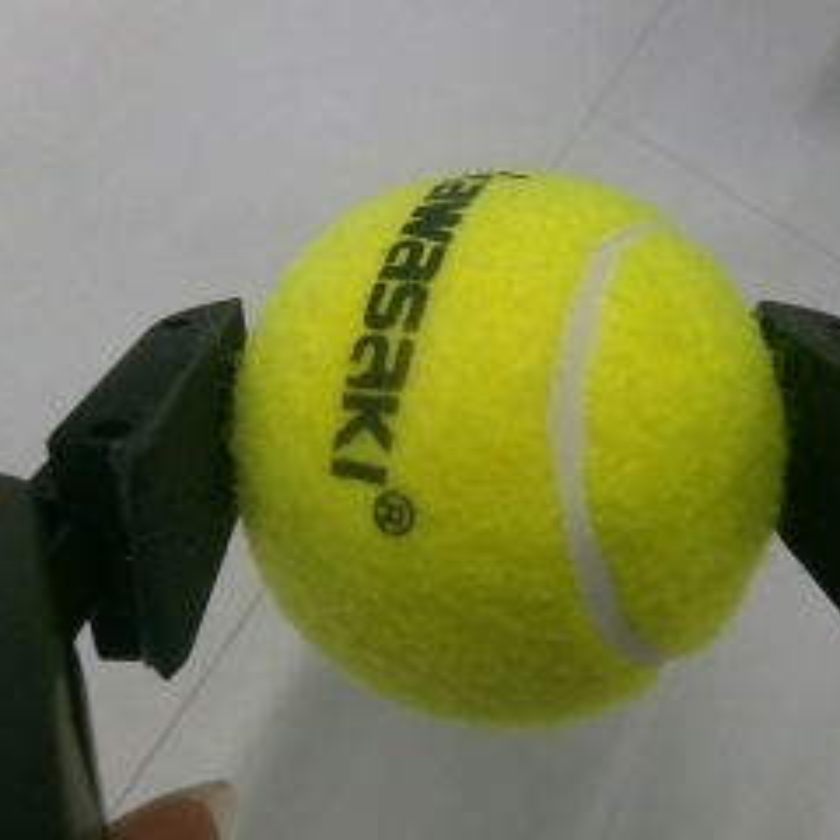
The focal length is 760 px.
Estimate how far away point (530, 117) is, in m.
0.225
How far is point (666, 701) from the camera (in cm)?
17.8
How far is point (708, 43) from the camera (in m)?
0.246
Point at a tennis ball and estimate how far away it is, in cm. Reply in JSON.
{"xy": [505, 435], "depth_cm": 7.6}
